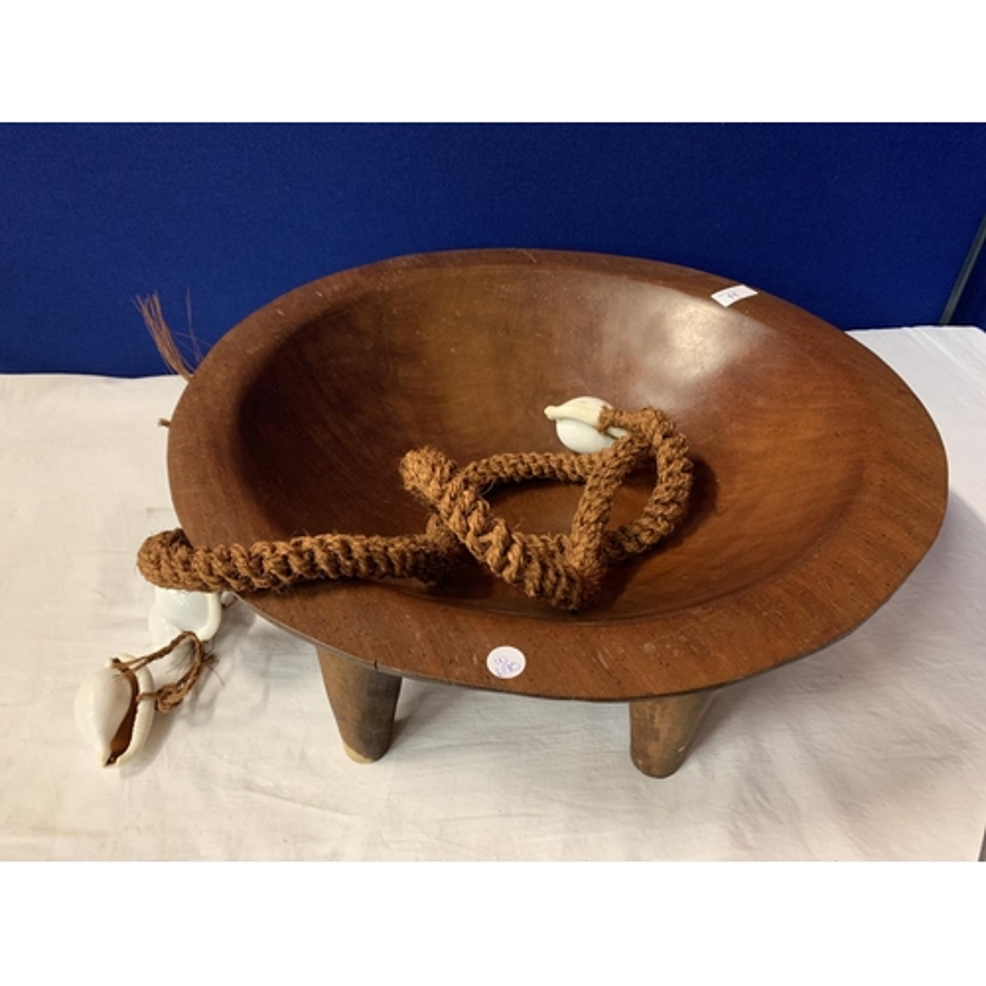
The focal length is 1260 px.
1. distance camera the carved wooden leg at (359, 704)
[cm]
73.0
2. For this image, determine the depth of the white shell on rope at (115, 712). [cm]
77.4
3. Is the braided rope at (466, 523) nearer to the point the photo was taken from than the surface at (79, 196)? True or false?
true
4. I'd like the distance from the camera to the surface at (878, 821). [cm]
75.6
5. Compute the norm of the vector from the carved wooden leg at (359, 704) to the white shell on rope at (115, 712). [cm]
16.2
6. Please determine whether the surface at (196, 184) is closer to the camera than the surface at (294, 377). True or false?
false
